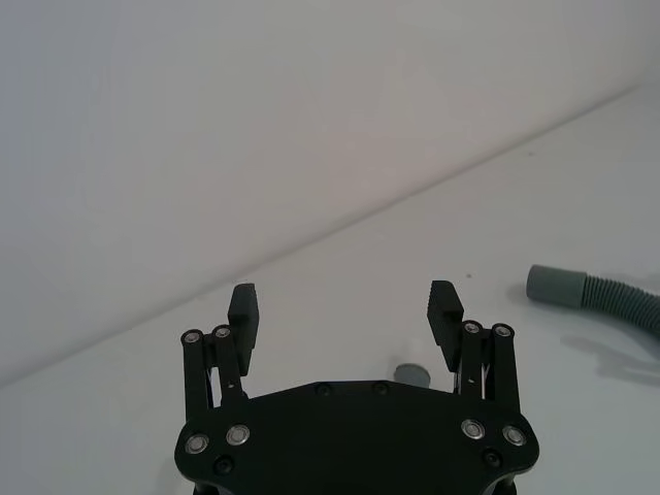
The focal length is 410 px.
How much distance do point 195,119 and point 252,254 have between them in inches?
5.84

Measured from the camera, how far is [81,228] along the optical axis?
0.33 m

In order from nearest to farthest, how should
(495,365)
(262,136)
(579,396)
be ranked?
(495,365)
(579,396)
(262,136)

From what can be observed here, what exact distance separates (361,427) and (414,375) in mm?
200

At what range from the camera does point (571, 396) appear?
0.26 meters

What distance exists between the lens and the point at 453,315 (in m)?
0.15

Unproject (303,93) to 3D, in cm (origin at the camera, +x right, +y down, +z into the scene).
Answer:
(-2.4, -14.5, 37.8)

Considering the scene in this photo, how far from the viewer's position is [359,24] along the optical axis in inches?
14.77

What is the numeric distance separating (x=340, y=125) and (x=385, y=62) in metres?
0.08

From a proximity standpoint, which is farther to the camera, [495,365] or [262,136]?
[262,136]

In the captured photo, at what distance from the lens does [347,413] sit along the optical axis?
10.1cm

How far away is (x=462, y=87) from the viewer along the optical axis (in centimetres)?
47.0

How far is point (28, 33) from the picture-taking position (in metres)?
0.26

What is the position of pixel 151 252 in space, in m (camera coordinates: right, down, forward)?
(-0.164, 0.003, 0.373)

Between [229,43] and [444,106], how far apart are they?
0.847ft

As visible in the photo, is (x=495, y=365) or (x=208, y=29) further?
(x=208, y=29)

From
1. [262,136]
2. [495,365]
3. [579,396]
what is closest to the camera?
[495,365]

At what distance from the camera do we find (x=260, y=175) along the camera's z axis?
0.39 metres

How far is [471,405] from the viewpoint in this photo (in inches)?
3.93

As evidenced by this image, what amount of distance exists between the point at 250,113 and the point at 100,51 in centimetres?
12.1

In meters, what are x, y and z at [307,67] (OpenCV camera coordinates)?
(-0.019, -0.166, 0.369)

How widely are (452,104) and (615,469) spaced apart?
38.6 centimetres

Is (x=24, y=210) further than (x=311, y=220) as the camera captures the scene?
No
